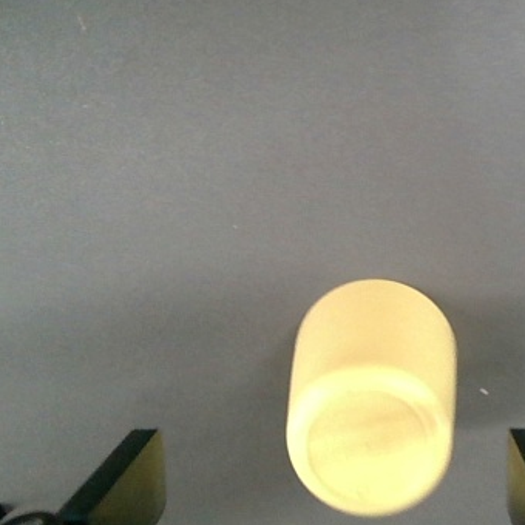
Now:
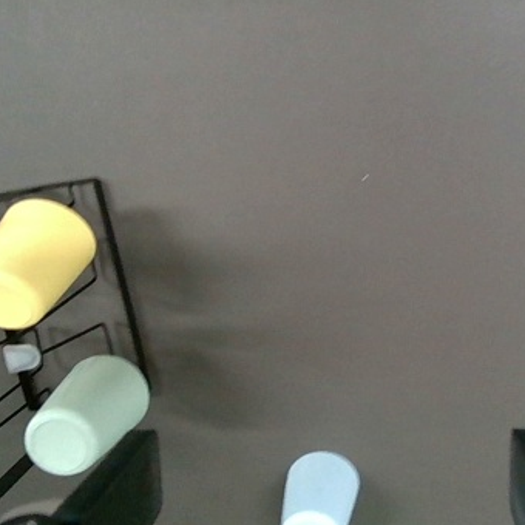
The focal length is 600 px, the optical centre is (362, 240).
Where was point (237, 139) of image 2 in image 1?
[232, 379]
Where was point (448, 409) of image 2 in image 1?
out of view
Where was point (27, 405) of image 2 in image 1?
out of view
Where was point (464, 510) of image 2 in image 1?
out of view
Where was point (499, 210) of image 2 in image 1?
out of view
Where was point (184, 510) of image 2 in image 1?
out of view
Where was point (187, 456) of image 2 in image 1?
out of view
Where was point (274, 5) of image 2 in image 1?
[242, 122]
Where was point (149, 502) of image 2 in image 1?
on the gripper
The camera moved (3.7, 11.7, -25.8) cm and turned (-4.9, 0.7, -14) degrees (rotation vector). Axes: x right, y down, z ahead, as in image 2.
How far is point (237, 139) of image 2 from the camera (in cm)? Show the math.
Match in image 1: (232, 379)
Lens distortion: small
Without the rotation = (232, 379) rotated by (4.9, -0.7, 14) degrees = (203, 291)
Disparity in y = 291 - 139 = 152 px
Pixels from centre = 291 - 240 = 51 px
Depth = (focal length * move down - pixels from centre * move ahead) / disparity = (600 * 11.7 - 51 * (-25.8)) / 152 = (7020 - (-1315.8)) / 152 = 8335.8 / 152 = 54.8 cm
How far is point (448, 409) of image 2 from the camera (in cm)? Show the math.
Match in image 1: out of view, so can't triangulate
Depth: about 60.7 cm
